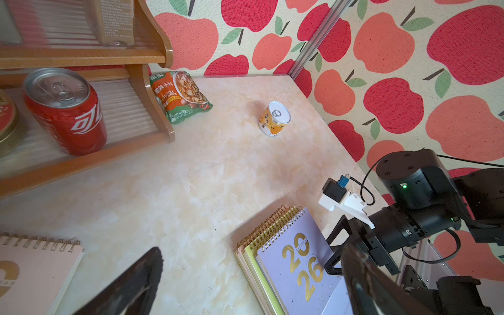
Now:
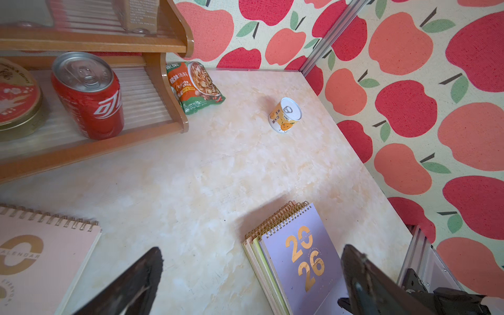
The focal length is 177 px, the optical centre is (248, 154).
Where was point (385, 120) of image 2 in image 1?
[374, 117]
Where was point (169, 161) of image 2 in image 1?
[156, 173]
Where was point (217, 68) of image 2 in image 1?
[204, 75]
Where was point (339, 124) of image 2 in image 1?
[329, 124]
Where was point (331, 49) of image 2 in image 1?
[317, 51]
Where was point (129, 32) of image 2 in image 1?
[106, 46]
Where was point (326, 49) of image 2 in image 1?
[312, 51]
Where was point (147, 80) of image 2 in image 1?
[131, 92]
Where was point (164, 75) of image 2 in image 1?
[147, 86]
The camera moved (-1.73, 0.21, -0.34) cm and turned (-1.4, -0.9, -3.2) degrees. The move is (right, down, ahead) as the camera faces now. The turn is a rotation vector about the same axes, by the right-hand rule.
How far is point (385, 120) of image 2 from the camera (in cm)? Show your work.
Match in image 1: (374, 117)
Lens distortion: small
Corrected for the turn = (374, 117) rotated by (1.4, 0.9, 3.2) degrees = (381, 119)
Disparity in x = 381 - 385 = -4 px, too small to triangulate
Depth by eye ≈ 64.1 cm
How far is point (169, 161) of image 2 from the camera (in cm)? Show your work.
Match in image 1: (156, 173)
Lens distortion: small
Corrected for the turn = (156, 173) rotated by (1.4, 0.9, 3.2) degrees = (159, 163)
Disparity in x = 159 - 169 = -10 px
Pixels from centre = 159 - 248 = -89 px
Depth = (focal length · move right - pixels from centre · move ahead) / disparity = (177 · (-1.73) - (-89) · (-0.34)) / (-10) = (-306.21 - 30.26) / (-10) = -336.47 / (-10) = 33.6 cm
